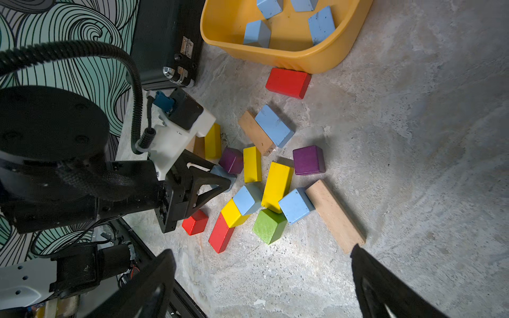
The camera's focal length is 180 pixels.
gripper has to go left to reach the yellow cube seen at (232, 213)?
=> yep
Left/right offset of the red brick seen at (287, 82) with respect to the end effector? (in cm) Round it. Tell me briefly.
=> About 4cm to the right.
Going 31cm along the direction the fingers point: short of the red brick seen at (287, 82) still?
=> nope
Relative to the TCP, is the green cube seen at (269, 224) off to the right?
=> yep
How far ahead of the fingertips is the green cube seen at (269, 224), measured along the gripper's pointing direction? (in cm) Round it. Tell me briefly.
=> Still 10cm.
